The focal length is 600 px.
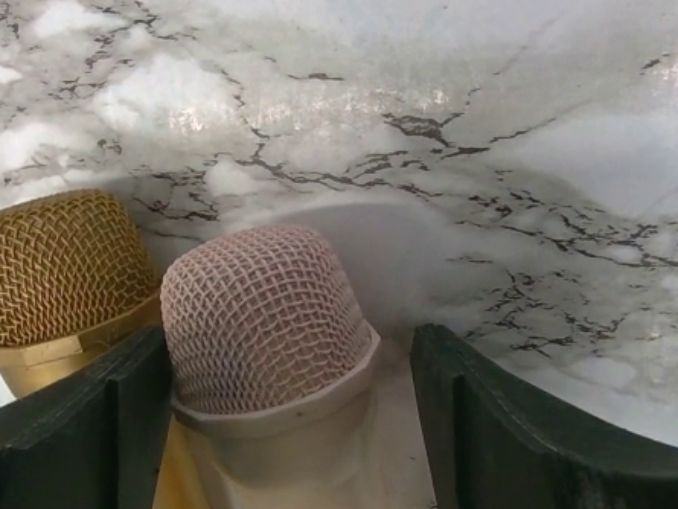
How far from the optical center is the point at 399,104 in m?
0.139

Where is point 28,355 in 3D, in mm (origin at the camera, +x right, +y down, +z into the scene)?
(-73, 24, 138)

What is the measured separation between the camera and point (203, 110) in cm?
15.6

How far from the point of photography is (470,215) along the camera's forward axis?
0.141 meters

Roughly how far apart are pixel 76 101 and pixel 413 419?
130mm

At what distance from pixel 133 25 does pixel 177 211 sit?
0.165 ft

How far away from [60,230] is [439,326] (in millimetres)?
91

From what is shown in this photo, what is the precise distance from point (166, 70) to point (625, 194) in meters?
0.115

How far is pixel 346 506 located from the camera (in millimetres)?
138

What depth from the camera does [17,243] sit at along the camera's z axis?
137 millimetres

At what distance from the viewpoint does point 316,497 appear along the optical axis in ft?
0.439

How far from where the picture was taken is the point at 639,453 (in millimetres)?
69

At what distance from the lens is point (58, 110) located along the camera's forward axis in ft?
0.562

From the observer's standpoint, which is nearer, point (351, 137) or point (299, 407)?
point (299, 407)

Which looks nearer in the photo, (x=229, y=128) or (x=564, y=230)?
(x=564, y=230)

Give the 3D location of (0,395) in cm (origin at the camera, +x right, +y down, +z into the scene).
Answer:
(-12.7, 5.3, 21.9)

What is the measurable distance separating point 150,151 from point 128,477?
90 millimetres

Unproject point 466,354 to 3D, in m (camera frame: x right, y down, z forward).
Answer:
(0.025, 0.020, 0.118)

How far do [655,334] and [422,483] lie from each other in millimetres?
73

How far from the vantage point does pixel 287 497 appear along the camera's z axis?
133mm

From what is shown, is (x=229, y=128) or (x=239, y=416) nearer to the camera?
(x=239, y=416)
